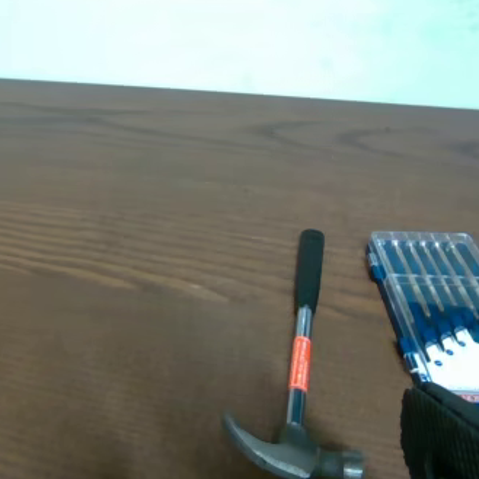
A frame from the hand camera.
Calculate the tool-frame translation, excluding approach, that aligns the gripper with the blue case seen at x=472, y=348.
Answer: Right: 17.0 cm; down: 10.1 cm.
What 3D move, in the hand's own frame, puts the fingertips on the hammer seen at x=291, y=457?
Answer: Right: 5.4 cm; down: 10.9 cm; forward: 7.6 cm.
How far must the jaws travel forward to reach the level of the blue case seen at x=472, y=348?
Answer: 14.1 cm.
